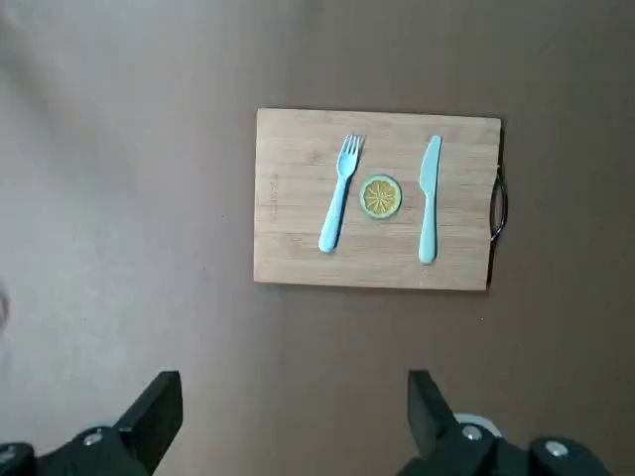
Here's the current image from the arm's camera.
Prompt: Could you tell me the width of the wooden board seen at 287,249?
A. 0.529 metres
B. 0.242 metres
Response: B.

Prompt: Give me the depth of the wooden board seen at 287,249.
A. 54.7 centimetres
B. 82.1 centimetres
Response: A.

